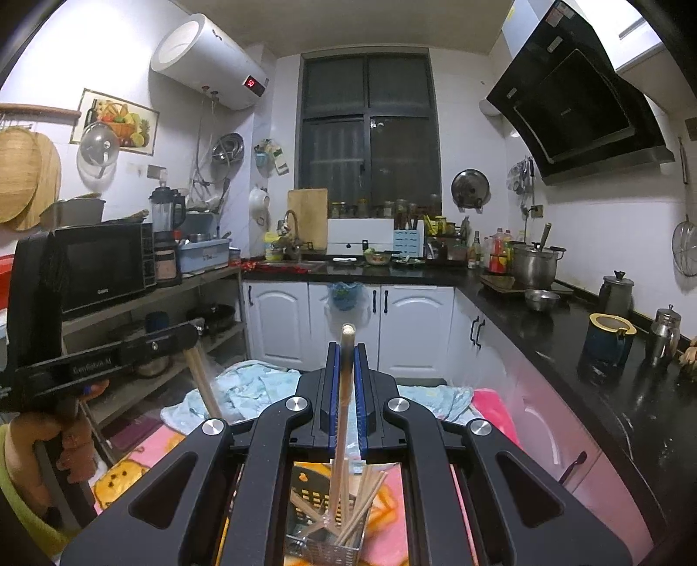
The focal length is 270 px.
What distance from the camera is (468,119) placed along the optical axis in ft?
5.277

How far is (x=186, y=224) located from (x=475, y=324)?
1.495 m

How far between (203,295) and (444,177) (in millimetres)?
1882

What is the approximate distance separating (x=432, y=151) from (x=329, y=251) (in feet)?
3.684

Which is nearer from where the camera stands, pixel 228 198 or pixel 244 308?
pixel 244 308

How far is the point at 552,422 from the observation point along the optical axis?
0.382 meters

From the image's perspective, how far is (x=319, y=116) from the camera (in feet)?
6.300

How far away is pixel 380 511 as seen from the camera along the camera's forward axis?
0.313m

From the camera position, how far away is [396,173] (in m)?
1.907

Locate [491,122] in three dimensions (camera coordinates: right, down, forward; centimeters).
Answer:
(113.0, -126.8, 157.1)

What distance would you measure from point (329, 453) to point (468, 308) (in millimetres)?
1207

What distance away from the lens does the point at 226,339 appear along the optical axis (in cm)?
137.5

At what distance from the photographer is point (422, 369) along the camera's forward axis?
1.496 meters

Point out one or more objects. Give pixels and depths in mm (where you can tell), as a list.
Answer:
- black countertop (566, 322): 617 mm
- small black perforated utensil basket (324, 538)
- wooden chopstick (202, 383): 179 mm

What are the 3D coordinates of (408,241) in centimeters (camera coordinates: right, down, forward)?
(44.9, -31.7, 185.9)

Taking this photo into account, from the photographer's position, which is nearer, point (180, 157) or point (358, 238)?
point (180, 157)

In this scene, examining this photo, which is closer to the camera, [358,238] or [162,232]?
[162,232]

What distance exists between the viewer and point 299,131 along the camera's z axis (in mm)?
1912
